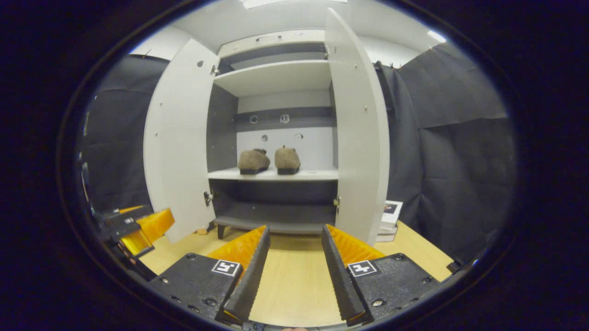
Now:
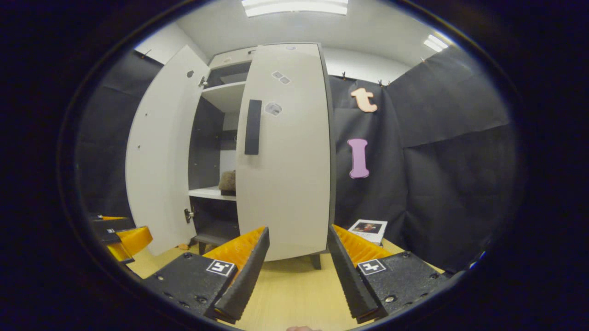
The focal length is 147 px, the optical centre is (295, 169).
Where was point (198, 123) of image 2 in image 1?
[213, 108]
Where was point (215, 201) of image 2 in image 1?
[234, 181]
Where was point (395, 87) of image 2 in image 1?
[407, 70]
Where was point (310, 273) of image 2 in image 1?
hidden
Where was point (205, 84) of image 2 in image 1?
[216, 72]
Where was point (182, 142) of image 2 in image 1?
[199, 127]
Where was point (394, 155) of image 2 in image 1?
[409, 136]
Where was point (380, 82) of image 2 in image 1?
[391, 65]
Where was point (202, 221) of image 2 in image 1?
[221, 203]
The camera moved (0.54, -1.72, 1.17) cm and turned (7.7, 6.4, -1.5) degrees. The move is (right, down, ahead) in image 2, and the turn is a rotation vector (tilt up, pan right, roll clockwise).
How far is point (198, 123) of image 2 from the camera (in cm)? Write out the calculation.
Match in image 1: (213, 108)
Lens distortion: too large to triangulate
Depth ≈ 46.9 cm
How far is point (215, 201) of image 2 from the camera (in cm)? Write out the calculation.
Match in image 1: (234, 181)
Lens distortion: too large to triangulate
Depth ≈ 61.2 cm
